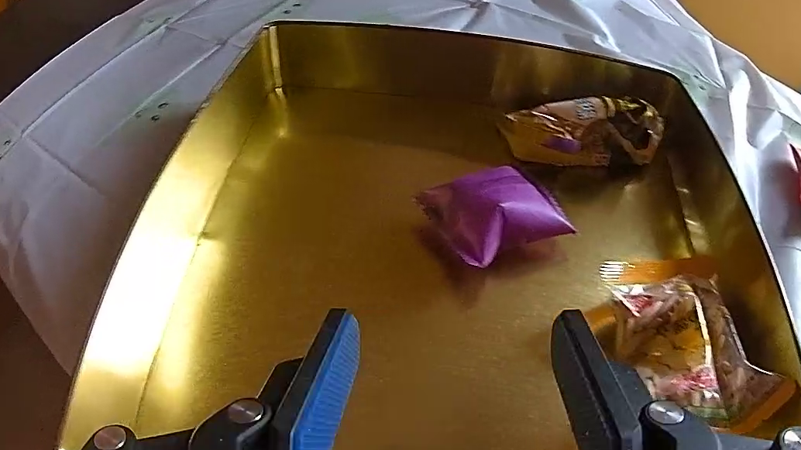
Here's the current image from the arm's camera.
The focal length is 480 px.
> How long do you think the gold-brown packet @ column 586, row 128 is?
Maybe 97 mm.
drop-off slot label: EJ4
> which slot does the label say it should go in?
slot EJ4
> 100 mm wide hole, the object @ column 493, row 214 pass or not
yes
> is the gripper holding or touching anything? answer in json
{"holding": null, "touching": null}
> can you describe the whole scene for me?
a shiny gold tray sits on a wrinkled white cloth, with three small wrapped packets in its middle and right side. one is plain purple, one is gold and brown, and one is see-through with orange ends. two dark gripper fingers reach in from the bottom, one with a blue inner pad.
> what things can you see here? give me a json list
["gold tray", "shiny purple packet", "gold and brown wrapped packet", "clear and orange snack packet", "white cloth", "gripper fingers"]
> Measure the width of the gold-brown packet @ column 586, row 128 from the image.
The gold-brown packet @ column 586, row 128: about 40 mm.
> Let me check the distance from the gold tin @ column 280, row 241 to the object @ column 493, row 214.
I'd say 105 mm.
